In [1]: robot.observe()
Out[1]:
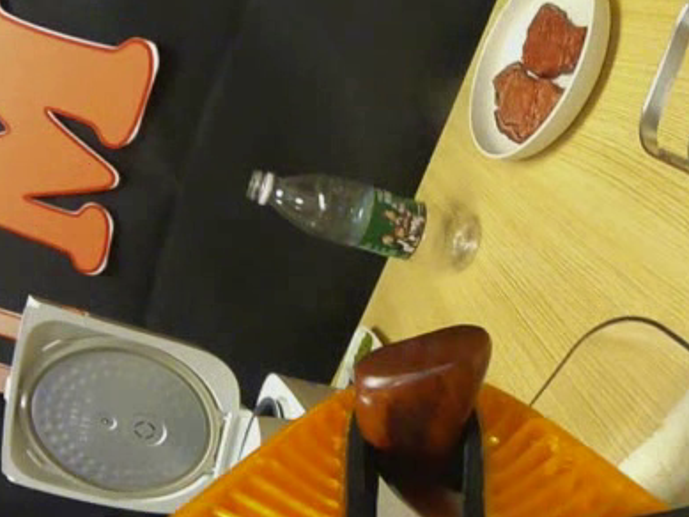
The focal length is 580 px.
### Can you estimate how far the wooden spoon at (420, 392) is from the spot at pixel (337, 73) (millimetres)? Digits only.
650

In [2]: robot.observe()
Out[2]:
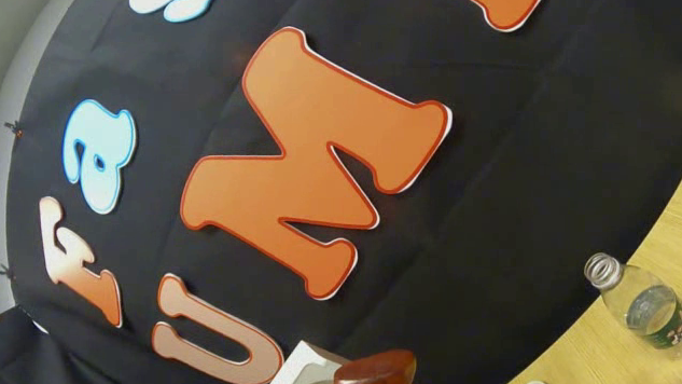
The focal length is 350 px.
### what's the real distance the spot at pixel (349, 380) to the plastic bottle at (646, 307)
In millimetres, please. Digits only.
309

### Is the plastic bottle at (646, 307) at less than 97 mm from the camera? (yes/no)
no

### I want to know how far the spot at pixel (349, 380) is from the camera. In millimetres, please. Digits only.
95

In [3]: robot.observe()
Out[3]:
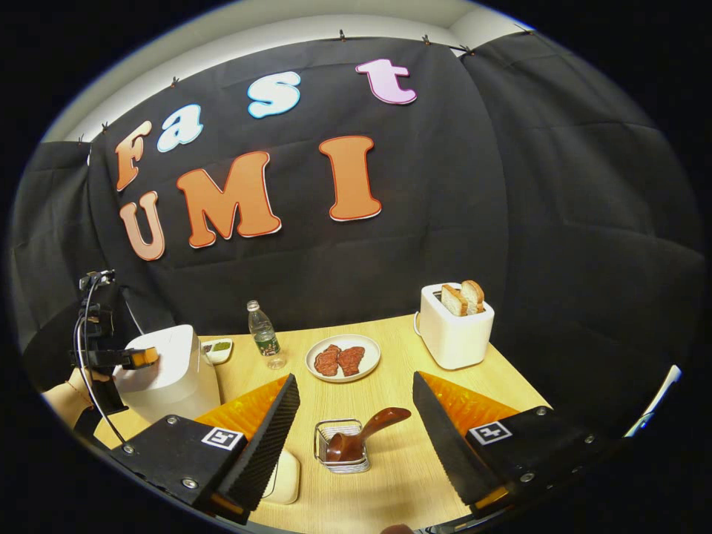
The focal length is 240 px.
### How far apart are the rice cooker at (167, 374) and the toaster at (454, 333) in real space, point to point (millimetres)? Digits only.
573

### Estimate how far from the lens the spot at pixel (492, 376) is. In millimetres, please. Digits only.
419

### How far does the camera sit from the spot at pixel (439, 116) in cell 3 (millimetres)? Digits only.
627

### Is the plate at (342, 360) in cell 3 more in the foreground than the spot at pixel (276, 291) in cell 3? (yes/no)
yes

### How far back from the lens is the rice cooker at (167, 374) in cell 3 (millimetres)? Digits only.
293

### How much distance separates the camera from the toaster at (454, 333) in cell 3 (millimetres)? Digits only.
434

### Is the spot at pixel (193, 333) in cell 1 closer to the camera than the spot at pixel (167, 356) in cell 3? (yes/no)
no

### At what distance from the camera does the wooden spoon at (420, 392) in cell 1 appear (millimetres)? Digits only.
111

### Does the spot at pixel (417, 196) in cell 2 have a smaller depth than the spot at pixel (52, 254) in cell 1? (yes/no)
yes

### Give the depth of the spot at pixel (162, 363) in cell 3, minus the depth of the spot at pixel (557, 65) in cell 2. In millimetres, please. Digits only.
-84

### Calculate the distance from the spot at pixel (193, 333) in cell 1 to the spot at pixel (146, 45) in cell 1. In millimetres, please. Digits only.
490

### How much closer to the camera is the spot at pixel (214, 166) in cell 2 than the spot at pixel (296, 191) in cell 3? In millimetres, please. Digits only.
182

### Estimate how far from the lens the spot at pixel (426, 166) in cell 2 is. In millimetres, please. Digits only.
473

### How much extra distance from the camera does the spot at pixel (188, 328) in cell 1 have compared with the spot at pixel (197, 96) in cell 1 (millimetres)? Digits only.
183

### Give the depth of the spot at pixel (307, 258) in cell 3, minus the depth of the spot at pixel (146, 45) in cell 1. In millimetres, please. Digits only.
137

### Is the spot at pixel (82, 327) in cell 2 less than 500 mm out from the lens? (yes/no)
no

